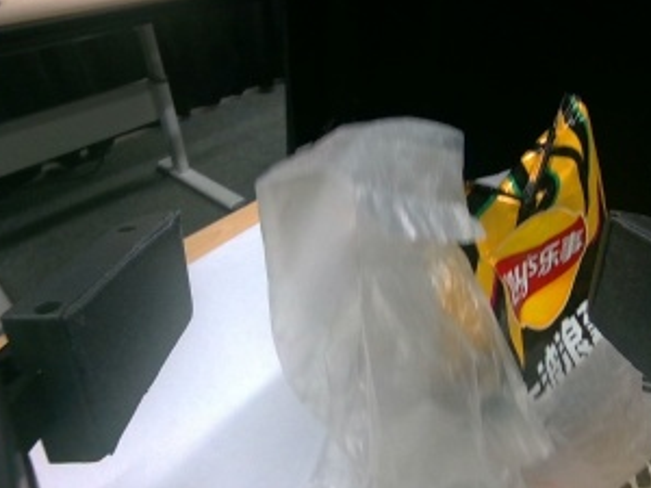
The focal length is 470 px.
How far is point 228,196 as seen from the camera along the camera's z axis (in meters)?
1.739

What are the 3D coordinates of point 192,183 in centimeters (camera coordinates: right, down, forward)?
(-50.1, -23.0, 182.5)

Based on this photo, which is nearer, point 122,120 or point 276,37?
point 122,120

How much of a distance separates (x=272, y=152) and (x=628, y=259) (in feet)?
6.673

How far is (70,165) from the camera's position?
6.624 feet

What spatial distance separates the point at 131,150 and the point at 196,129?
0.314m

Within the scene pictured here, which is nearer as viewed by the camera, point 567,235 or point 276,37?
point 567,235

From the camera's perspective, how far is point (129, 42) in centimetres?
202.3

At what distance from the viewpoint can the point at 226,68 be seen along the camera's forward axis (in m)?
2.424

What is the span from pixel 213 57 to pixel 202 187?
2.962 feet

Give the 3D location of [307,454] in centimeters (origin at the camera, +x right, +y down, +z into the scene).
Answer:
(-1.1, 13.4, 29.9)

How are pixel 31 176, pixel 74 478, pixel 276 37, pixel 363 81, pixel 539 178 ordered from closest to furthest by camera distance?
pixel 539 178
pixel 74 478
pixel 363 81
pixel 31 176
pixel 276 37

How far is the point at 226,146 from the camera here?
6.966 feet

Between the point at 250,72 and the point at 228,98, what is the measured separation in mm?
181

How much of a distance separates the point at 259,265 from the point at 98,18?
2.699ft

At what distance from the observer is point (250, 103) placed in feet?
8.270

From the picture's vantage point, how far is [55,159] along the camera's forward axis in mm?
1978

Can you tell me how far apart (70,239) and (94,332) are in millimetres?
1750

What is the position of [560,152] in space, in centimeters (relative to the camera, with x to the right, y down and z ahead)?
(10.5, -4.1, 20.3)

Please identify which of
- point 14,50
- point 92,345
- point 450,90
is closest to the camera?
point 92,345

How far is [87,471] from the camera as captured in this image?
0.299m

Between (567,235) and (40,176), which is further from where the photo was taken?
(40,176)

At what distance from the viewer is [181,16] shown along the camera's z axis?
3.589 ft
